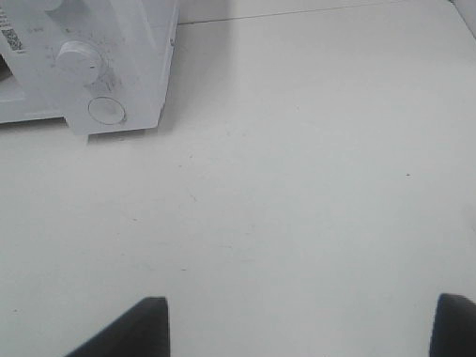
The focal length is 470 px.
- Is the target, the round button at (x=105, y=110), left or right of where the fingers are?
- Left, judging by the image.
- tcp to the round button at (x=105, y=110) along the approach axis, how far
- 0.40 meters in the pointing direction.
